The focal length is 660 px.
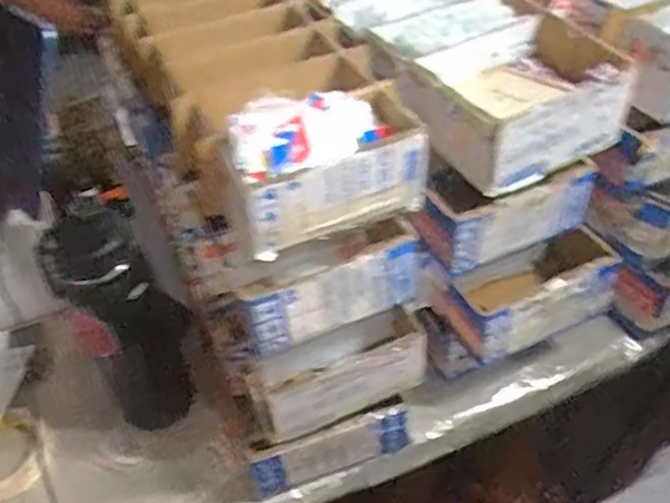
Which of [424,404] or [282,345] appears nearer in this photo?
[282,345]

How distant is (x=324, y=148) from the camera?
55.1cm

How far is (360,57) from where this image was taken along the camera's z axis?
2.079 ft

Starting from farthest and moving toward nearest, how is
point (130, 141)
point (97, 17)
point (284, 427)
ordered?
point (97, 17) > point (130, 141) > point (284, 427)

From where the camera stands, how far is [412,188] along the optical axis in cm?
54.2

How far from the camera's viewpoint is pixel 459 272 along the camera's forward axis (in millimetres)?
616

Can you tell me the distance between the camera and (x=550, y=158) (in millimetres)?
590

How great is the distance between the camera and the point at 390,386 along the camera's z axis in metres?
0.60

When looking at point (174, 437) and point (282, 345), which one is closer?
point (282, 345)

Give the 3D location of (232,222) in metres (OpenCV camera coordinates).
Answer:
(-0.086, -0.025, 0.556)

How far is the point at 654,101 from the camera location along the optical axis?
591 millimetres

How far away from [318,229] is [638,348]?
1.416 feet

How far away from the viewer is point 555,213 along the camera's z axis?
616 mm

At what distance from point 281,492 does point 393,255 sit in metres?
0.27

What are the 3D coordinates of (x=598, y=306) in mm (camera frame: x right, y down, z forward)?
(261, 55, 658)

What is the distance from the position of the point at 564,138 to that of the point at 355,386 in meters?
0.28

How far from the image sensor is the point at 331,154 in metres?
0.56

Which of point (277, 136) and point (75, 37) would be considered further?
point (75, 37)

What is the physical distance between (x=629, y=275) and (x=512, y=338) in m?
0.18

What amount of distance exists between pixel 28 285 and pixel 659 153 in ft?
2.24

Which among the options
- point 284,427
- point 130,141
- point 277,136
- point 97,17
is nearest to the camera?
point 277,136

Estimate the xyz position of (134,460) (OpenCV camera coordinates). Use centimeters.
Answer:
(-20.4, 21.2, 67.6)

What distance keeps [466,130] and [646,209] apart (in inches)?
8.83
